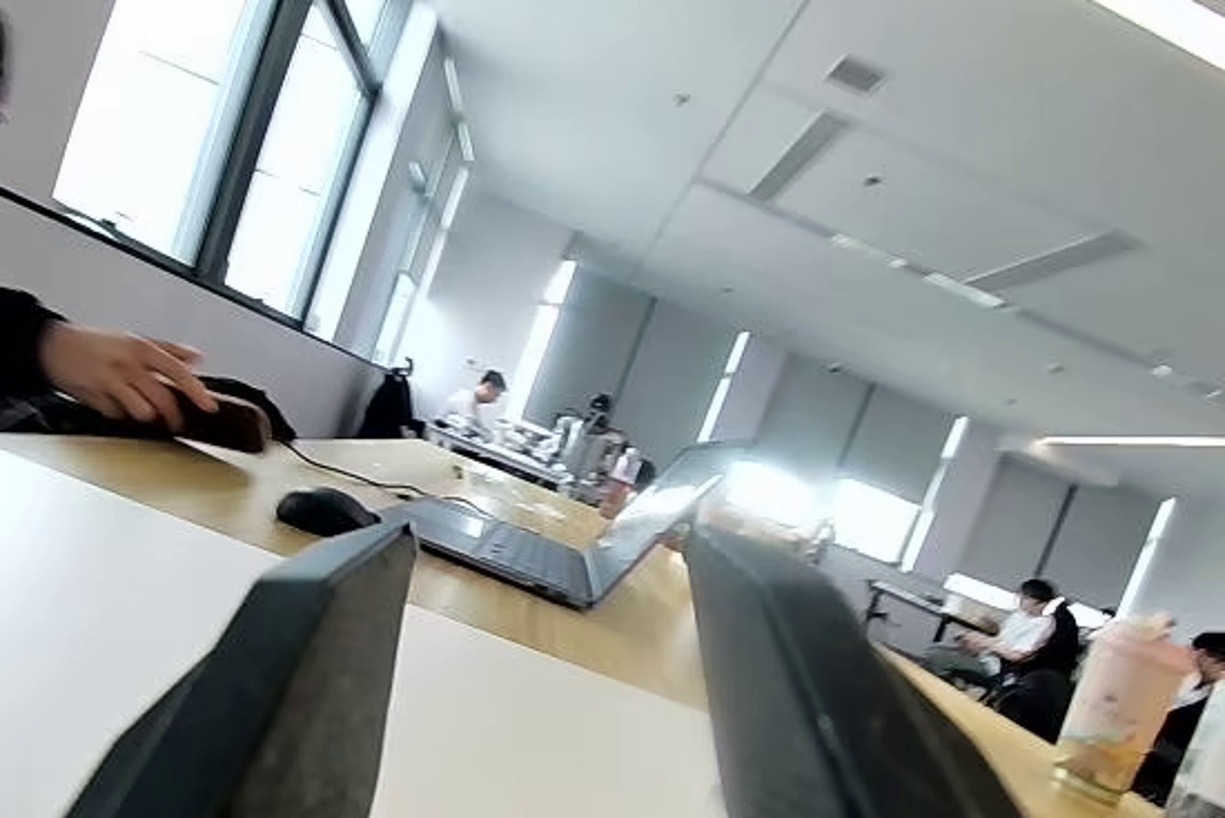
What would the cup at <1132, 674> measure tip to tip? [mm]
173 mm or so.
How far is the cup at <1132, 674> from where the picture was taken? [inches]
Estimated at 24.8 in.
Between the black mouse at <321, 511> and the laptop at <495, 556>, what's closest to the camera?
The black mouse is closer.
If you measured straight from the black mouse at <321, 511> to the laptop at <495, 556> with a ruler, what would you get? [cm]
I'd say 17.0 cm.
